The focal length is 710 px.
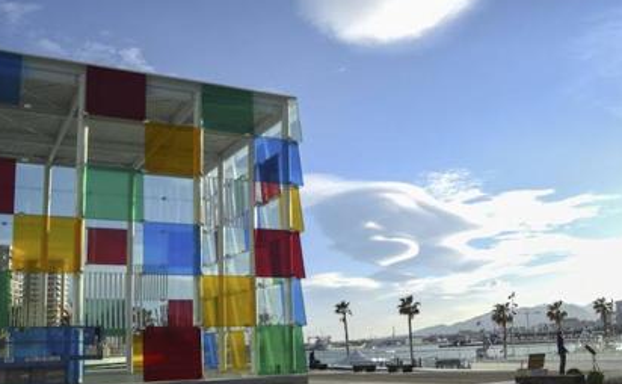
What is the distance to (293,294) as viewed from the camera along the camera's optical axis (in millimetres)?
33114

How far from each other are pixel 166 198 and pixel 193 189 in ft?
6.17

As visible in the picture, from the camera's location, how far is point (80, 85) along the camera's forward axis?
31.1 metres

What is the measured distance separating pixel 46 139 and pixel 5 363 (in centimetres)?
1636

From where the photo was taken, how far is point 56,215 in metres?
31.6

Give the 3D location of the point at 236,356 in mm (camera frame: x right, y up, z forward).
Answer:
(-3459, -7652, 33452)

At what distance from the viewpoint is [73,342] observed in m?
27.3

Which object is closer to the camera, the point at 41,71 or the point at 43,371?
the point at 43,371

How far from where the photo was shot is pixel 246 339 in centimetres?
3349

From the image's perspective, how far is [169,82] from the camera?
32899 mm

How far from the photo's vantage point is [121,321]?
108 feet

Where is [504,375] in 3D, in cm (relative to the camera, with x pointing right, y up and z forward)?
(852, -807, 3047)

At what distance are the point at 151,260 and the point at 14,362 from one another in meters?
7.87

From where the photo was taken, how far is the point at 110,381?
29.8 m

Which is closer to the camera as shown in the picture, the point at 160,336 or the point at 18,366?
the point at 18,366

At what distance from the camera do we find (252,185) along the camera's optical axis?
113 feet

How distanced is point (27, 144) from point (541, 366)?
93.0 feet

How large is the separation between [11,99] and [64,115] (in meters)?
4.86

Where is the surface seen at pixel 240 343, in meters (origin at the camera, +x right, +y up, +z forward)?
(-3.26, -7.12, 33.57)

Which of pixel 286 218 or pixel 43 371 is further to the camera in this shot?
pixel 286 218

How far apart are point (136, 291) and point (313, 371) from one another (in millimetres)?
20216
